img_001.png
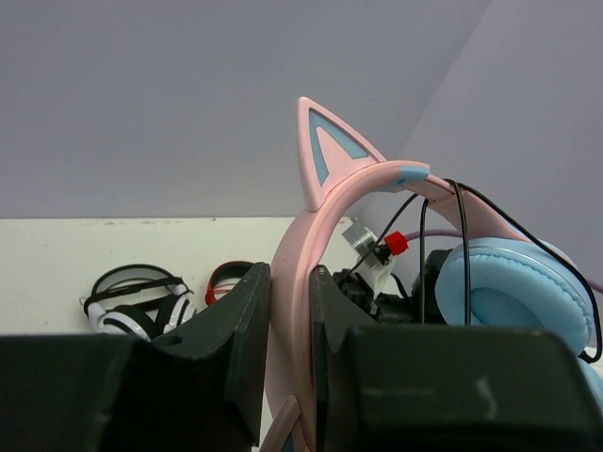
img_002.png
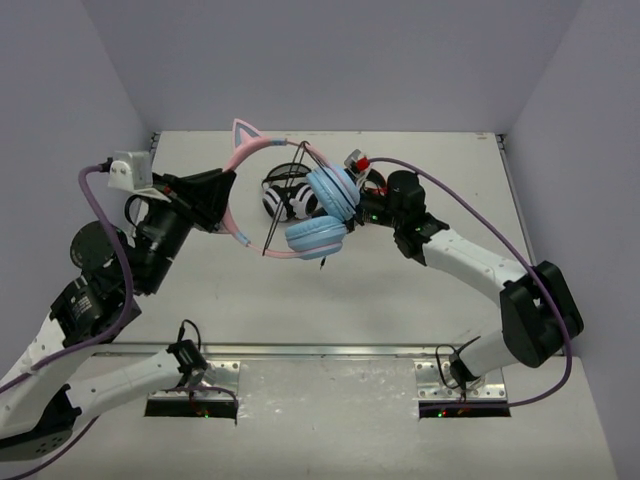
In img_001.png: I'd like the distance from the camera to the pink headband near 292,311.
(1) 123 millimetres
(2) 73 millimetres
(1)

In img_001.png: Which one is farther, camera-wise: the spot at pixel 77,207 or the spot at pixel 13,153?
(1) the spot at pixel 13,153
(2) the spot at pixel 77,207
(2)

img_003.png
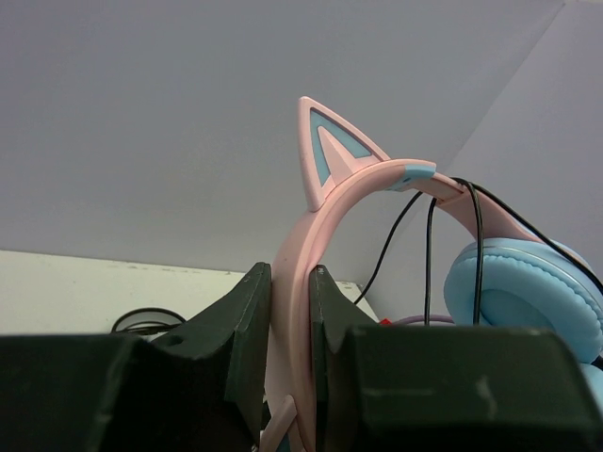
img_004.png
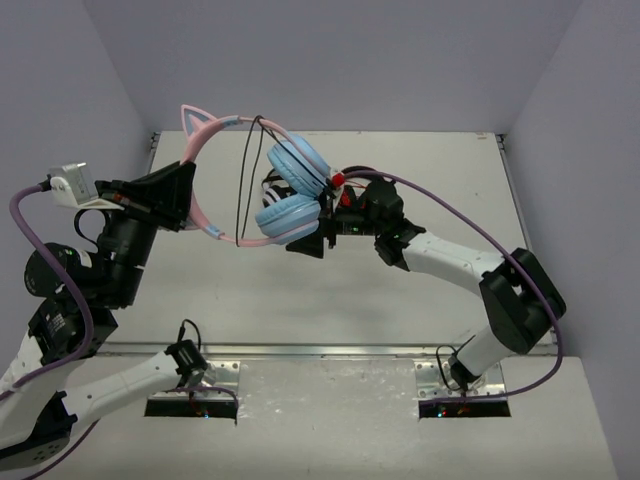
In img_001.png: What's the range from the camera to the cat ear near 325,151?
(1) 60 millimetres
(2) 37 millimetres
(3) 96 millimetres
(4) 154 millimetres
(4)

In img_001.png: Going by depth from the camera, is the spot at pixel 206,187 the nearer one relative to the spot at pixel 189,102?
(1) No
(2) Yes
(1)

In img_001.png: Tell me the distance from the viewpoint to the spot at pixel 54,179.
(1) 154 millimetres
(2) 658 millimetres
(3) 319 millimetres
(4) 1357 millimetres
(2)

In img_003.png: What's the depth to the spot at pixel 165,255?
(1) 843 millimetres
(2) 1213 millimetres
(1)

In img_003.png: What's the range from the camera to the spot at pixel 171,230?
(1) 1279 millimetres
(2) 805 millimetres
(2)

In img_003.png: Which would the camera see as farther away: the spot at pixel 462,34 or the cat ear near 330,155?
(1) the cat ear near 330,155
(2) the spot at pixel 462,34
(2)

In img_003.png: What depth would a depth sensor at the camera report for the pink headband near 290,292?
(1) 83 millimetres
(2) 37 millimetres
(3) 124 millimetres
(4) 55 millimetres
(3)

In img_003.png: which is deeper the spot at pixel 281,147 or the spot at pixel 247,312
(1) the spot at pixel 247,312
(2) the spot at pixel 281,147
(2)

